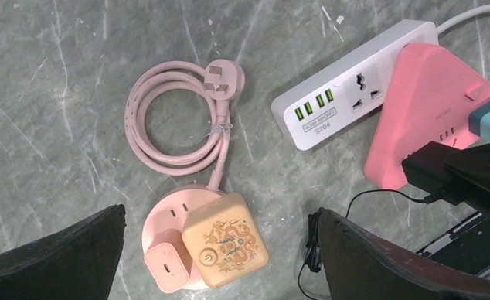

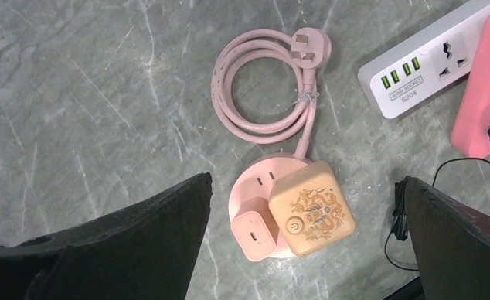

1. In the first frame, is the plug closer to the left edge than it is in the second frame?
Yes
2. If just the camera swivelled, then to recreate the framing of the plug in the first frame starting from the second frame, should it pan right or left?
Right
